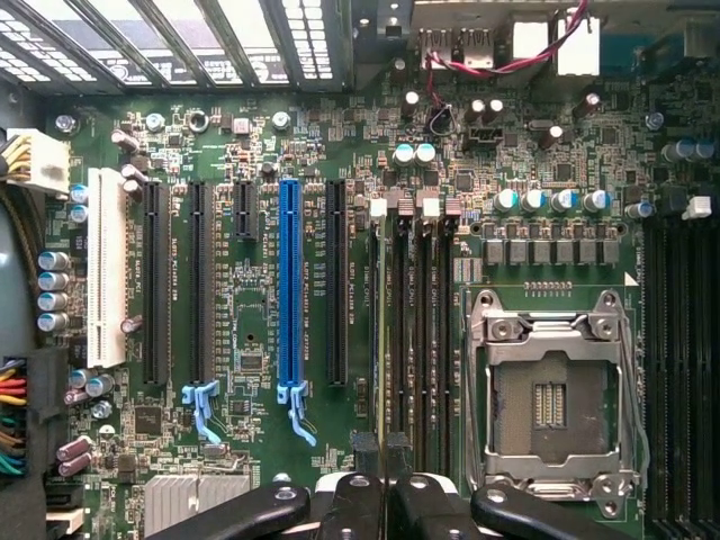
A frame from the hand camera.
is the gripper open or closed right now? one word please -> closed
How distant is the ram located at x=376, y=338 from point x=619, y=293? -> 11.3 cm
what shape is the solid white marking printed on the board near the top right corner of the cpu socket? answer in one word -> triangle
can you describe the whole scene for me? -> it's a view down onto a green circuit board inside a computer, with a row of long expansion slots on the left and a metal-framed cpu socket on the right. tall, narrow memory slots sit on both sides of the socket, and colored power wires run along the left edge. a black robotic gripper reaches in from the bottom.
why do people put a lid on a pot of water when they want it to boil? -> it traps heat so it boils faster
